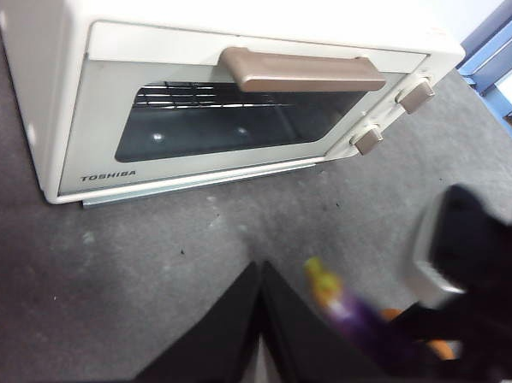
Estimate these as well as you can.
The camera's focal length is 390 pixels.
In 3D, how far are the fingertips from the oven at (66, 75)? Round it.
16cm in a straight line.
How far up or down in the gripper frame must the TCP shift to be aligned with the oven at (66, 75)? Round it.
You'd move 5cm up.
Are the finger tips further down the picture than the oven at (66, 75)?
Yes.
